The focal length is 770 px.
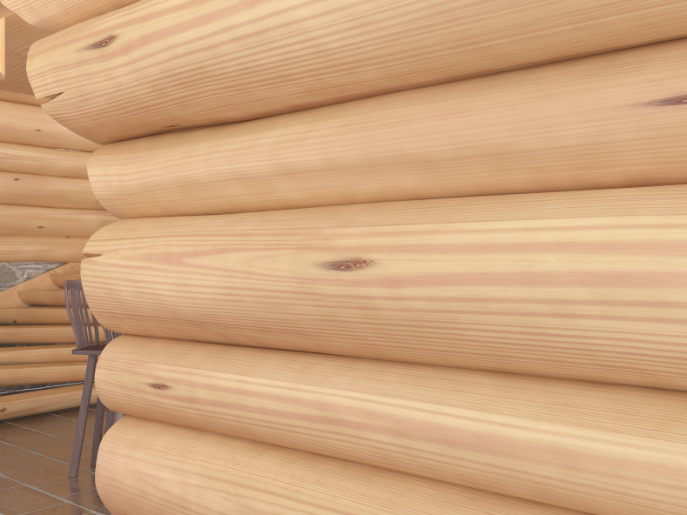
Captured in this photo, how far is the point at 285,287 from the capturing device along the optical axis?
221cm

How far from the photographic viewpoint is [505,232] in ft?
5.87

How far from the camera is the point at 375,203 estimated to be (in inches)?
87.6

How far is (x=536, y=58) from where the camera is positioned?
1885mm

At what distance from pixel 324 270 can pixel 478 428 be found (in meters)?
0.59

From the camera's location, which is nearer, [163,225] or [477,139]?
[477,139]

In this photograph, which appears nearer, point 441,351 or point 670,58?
point 670,58

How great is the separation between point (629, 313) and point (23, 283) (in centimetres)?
816

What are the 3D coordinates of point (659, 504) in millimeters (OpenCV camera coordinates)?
(638, 500, 1568)

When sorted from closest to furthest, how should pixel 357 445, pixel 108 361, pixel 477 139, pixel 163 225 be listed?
pixel 477 139 < pixel 357 445 < pixel 163 225 < pixel 108 361

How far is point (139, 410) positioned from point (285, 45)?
55.6 inches

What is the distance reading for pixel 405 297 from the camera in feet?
6.35

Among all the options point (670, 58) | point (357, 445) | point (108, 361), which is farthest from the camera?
point (108, 361)

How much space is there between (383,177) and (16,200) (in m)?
7.33

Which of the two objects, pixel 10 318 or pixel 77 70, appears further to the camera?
pixel 10 318

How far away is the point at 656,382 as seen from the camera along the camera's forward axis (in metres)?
1.65

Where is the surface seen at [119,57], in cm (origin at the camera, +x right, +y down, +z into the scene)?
(-80, -71, 274)

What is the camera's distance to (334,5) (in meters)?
2.06

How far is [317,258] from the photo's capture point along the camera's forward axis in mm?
2144

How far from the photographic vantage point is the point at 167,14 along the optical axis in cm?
256

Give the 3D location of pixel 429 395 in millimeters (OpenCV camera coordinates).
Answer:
(218, 349, 1959)

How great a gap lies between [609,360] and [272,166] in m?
1.21

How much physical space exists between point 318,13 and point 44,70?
1485mm
